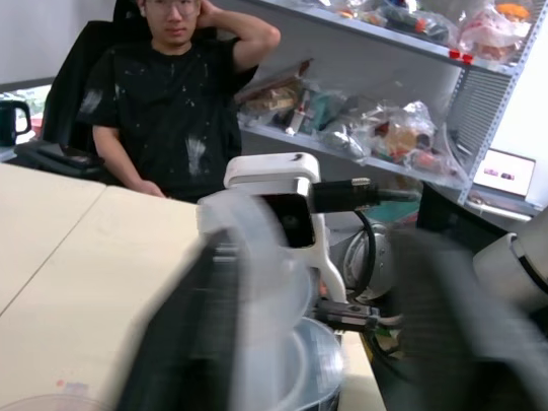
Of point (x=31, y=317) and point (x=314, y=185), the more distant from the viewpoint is point (x=31, y=317).
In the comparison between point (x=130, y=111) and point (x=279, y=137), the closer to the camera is point (x=130, y=111).
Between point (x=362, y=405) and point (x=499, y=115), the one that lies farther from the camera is point (x=499, y=115).
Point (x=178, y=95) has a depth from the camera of 41.8in.
